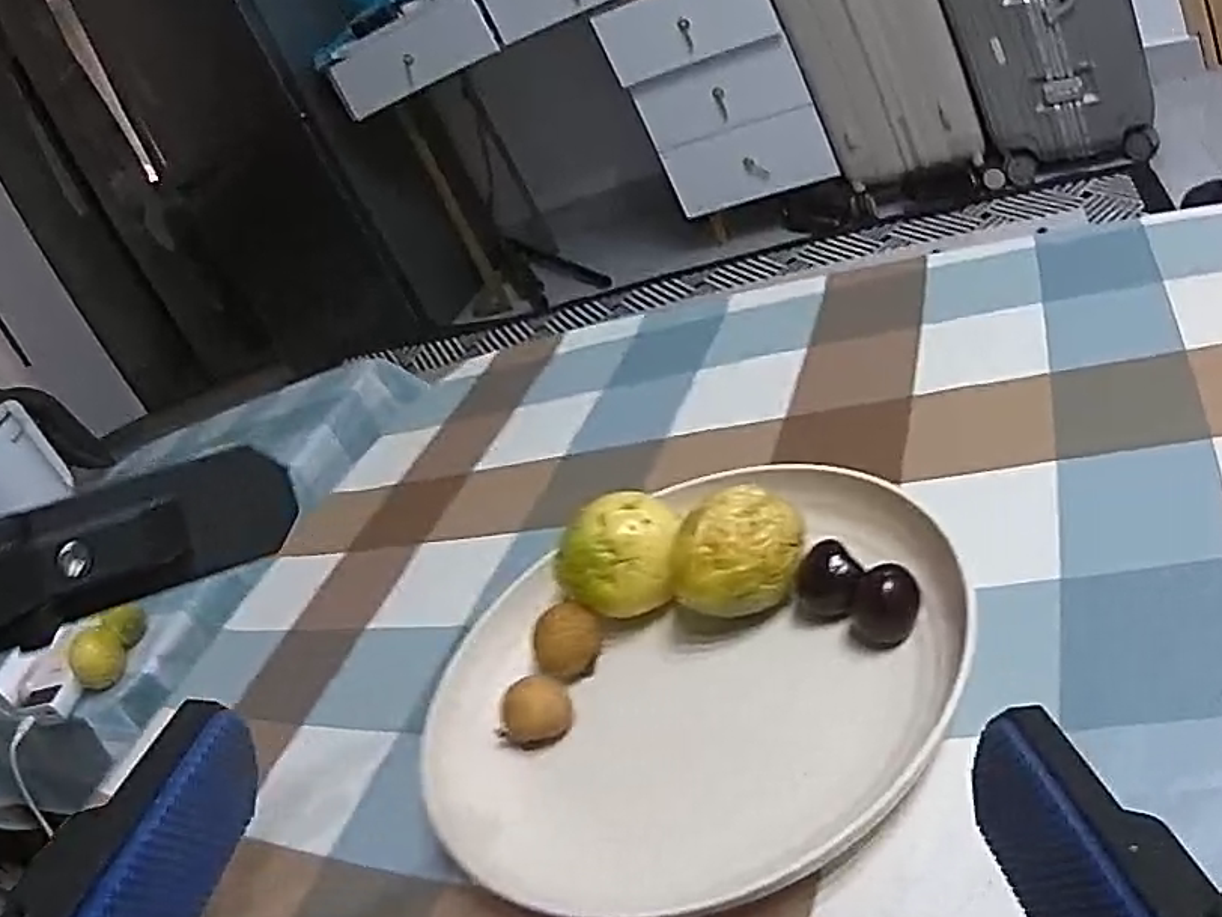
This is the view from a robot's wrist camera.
The distance from the yellow-green fruit at (742, 538) to the plate at (726, 761) is 8 cm.
The width of the yellow-green fruit at (742, 538) is 5 cm.
The photo places the plate at a depth of 30 cm.
The distance from the camera to the dark plum at (885, 606) is 30 cm.
